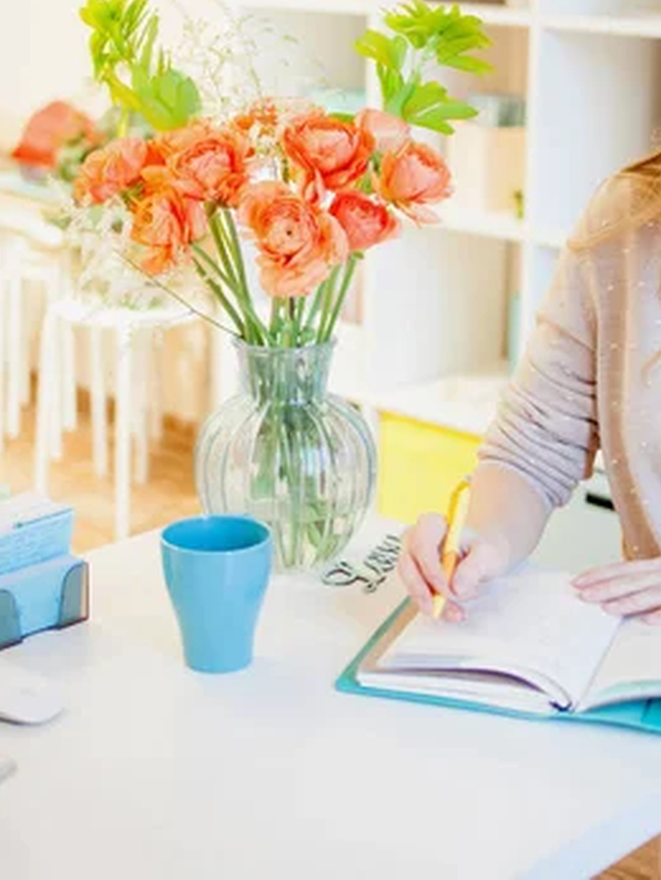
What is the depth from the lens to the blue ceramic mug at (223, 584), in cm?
129.1
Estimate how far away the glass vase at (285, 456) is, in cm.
149.9
